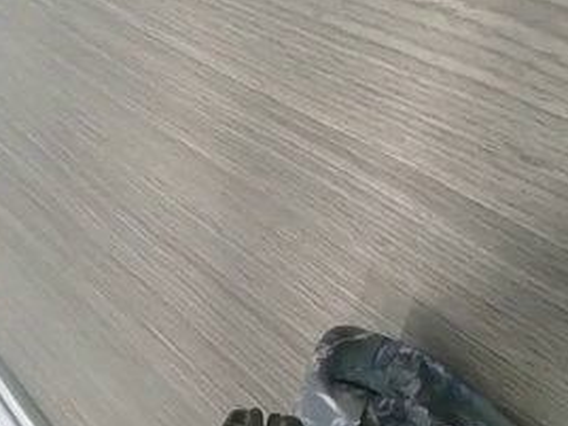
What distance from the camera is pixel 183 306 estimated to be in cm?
30.8

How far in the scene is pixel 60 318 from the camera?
40.2 centimetres

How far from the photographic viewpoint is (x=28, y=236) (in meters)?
0.416

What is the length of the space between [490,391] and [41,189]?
260mm

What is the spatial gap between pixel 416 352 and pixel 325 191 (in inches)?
2.13

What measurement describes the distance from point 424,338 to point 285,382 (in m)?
0.067

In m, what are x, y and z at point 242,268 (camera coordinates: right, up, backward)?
(-0.014, -0.018, -0.274)

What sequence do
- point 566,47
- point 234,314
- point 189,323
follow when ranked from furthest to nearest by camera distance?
point 189,323 > point 234,314 > point 566,47

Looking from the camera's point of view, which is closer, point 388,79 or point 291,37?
point 388,79

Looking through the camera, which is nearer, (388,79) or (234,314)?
(388,79)

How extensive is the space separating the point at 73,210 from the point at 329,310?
168 millimetres

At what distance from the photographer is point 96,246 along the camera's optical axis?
0.356 m

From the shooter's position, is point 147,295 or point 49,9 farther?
point 49,9

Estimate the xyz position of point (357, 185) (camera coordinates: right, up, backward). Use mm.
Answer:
(19, 7, -225)

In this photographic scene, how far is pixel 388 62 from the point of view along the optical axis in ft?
0.687

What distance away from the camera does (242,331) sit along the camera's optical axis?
0.279 metres

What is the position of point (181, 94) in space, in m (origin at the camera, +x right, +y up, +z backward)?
(-0.034, 0.039, -0.286)

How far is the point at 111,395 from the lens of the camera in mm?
371

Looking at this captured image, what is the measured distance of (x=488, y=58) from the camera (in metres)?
0.187

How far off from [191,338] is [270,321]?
0.051 metres

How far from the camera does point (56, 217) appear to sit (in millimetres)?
385

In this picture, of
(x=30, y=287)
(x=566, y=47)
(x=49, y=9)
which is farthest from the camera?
(x=30, y=287)

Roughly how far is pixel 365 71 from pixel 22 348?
0.309 metres
